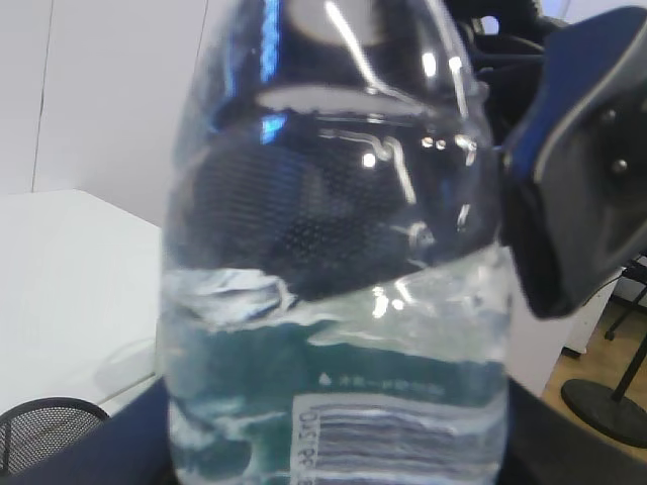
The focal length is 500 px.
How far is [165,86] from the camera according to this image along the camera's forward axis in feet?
3.951

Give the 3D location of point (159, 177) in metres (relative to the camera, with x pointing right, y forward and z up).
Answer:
(-0.430, 1.297, 0.125)

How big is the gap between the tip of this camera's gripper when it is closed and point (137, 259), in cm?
83.3

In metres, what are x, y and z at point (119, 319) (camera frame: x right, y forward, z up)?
(-0.283, 0.691, -0.130)

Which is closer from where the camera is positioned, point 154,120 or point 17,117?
point 17,117

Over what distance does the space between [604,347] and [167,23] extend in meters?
2.907

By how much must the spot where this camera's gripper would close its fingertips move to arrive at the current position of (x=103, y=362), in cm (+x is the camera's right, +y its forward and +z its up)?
(-26.7, 47.9, -13.2)

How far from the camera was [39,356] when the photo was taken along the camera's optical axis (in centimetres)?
57.9

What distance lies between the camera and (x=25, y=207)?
0.964m

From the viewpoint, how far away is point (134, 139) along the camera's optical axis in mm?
1189

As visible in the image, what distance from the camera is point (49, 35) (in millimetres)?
941

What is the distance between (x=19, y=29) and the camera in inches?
35.23

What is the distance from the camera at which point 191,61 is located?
124.0 cm

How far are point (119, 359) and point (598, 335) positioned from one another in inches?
124.71

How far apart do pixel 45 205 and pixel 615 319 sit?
11.242 ft

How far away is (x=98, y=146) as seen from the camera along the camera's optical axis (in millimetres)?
1116

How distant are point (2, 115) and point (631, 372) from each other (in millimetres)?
2575

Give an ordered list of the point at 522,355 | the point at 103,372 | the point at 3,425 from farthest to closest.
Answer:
the point at 522,355 → the point at 103,372 → the point at 3,425

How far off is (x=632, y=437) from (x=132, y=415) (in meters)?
2.427

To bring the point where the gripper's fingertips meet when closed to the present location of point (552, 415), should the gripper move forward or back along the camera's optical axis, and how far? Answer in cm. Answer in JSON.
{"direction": "back", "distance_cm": 4.3}

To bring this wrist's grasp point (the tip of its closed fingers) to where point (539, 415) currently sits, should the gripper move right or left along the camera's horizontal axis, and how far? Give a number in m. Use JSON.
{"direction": "right", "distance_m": 0.032}

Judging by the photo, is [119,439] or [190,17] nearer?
[119,439]

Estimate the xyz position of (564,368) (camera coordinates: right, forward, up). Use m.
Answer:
(1.210, 2.533, -0.722)

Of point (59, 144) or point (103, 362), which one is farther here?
point (59, 144)

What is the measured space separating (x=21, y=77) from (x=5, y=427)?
0.784 meters

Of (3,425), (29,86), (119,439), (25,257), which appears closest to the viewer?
(119,439)

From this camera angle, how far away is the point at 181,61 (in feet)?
3.988
